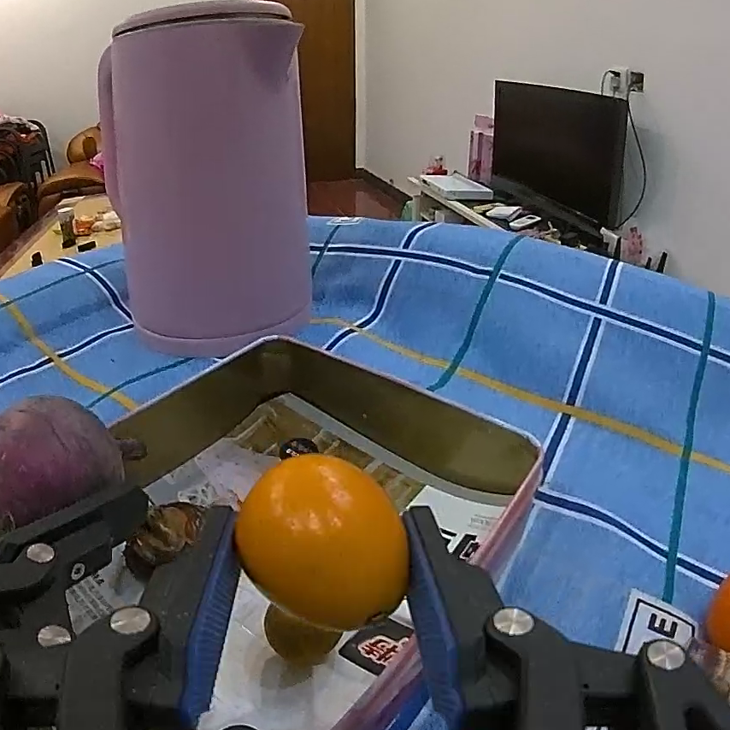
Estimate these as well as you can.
(1) Next: the tall pink jug near <198, 88> or the orange near <317, 528>, which is closer to the camera? Reply in plain English.
Solution: The orange, by the look of it.
(2) Would you mind estimating how wide the orange near <317, 528> is? Round it. Reply in plain English.
Solution: 4 centimeters wide.
(3) Find the distance between the blue checked cloth near <706, 436> and the camera. Round it. Reply in plain English.
Solution: I'd estimate 25 centimeters.
